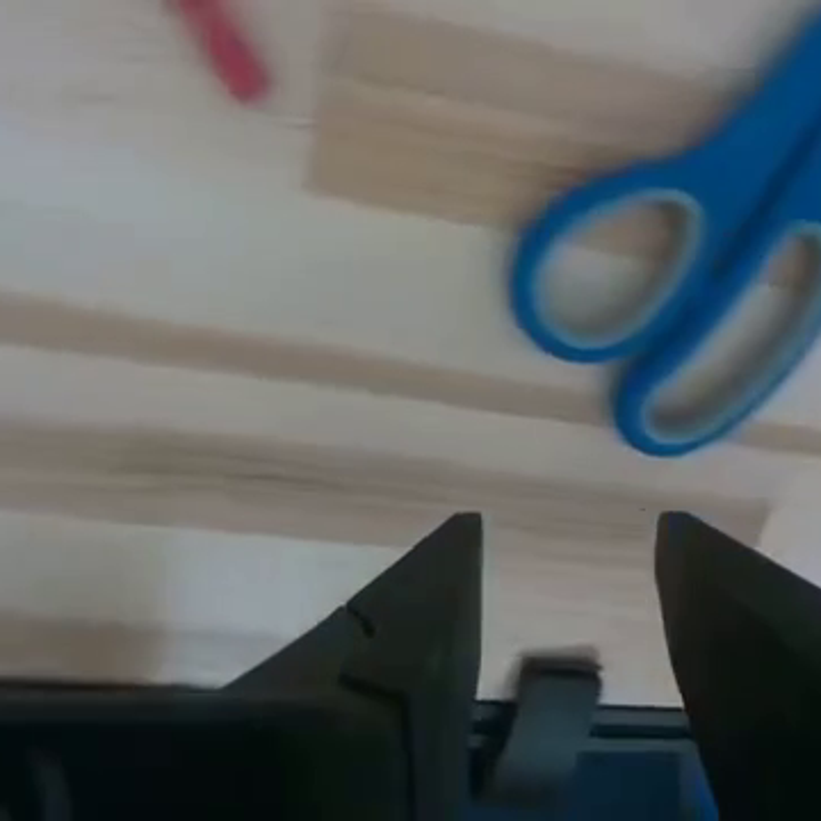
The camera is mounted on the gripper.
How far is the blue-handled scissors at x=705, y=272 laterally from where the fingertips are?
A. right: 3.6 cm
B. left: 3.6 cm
A. right: 3.6 cm
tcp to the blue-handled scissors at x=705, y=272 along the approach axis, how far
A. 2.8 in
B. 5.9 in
A. 2.8 in
